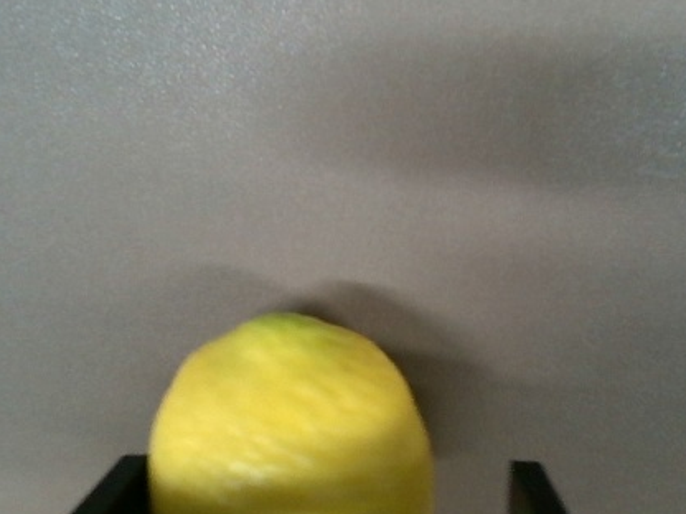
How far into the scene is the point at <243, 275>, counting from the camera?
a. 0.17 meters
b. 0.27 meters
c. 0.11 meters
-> a. 0.17 meters
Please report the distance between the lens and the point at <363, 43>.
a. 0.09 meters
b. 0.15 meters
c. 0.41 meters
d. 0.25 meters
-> b. 0.15 meters
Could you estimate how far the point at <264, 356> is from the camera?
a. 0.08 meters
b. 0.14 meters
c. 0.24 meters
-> b. 0.14 meters
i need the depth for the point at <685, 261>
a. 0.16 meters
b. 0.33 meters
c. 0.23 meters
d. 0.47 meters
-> a. 0.16 meters
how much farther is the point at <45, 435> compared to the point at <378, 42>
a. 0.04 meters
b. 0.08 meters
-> a. 0.04 meters
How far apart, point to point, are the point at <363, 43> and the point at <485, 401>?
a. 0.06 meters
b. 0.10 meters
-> b. 0.10 meters
